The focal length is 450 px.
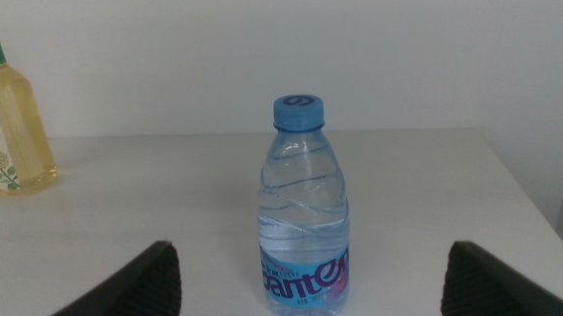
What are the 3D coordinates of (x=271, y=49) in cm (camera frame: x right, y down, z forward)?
(-1.3, -14.4, 59.1)

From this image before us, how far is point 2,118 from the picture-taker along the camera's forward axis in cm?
49.1

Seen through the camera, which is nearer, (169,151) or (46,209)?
(46,209)

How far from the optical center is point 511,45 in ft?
1.861

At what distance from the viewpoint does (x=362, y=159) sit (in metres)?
0.558

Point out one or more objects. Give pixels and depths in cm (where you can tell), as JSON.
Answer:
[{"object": "water bottle", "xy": [305, 219]}, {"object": "yellow bottle", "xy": [9, 121], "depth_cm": 49.6}]

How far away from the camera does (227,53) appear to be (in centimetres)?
59.8

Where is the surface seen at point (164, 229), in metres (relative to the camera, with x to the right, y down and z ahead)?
(-0.114, 0.070, 0.444)

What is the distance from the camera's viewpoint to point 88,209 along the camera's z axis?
48.5 cm

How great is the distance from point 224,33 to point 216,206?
0.792 feet

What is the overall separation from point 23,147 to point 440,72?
1.701 feet

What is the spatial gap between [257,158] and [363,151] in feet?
0.450

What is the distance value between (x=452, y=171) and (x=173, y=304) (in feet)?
1.520

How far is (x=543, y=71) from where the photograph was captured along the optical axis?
0.578 metres

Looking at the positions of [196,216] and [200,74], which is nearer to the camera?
[196,216]

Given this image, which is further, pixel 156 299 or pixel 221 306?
pixel 221 306

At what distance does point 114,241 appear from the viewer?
43.0 cm

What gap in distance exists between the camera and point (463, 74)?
0.589m
